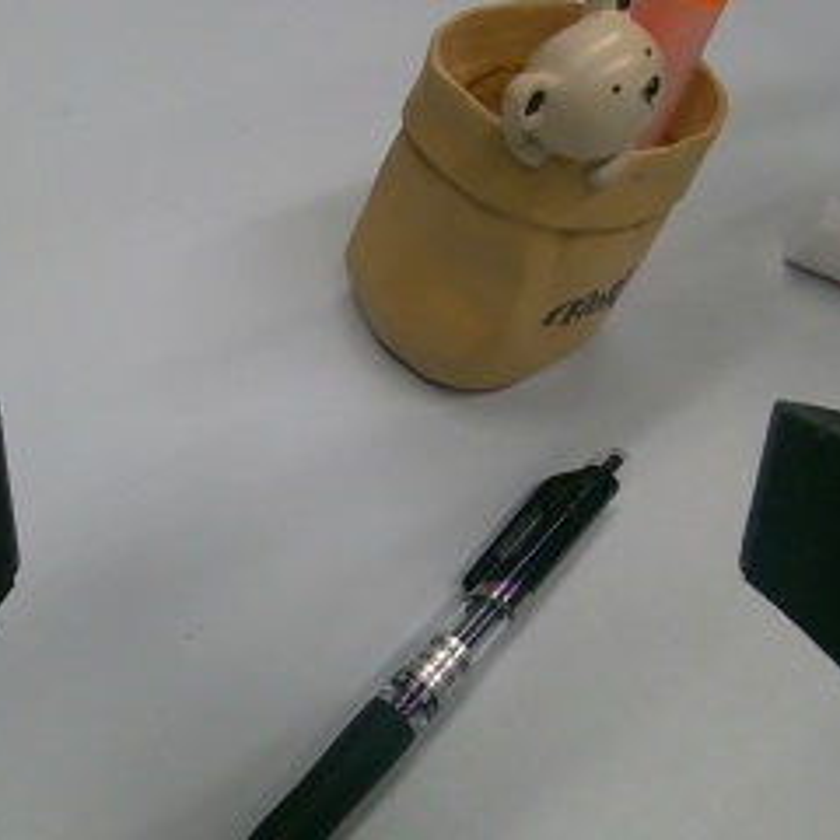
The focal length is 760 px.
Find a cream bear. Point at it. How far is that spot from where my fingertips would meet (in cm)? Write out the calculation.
Where the fingertips would meet: pixel (397, 463), depth ~ 11.2 cm
Cream bear: pixel (582, 96), depth ~ 14.0 cm
Ahead = object depth - fingertip depth = 14.0 - 11.2 = 2.8 cm
Right of the fingertips ~ 3.7 cm
Down from the fingertips ~ -6.7 cm
Total distance = sqrt(ahead**2 + right**2 + down**2) = sqrt(2.8**2 + 3.7**2 + (-6.7)**2) = 8.1 cm
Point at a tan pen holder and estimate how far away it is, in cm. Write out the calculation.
Location: (495, 250)
Edge pixels: (395, 142), (642, 258)
Size in the image = sqrt((642 - 395)**2 + (258 - 142)**2) = 273 px
Real size ~ 6.9 cm
Distance from the camera = focal length * real size / size in the image = 760 * 6.9 / 273 = 19.2 cm
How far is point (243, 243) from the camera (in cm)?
24.3
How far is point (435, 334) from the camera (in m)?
0.200
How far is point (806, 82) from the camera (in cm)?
36.1
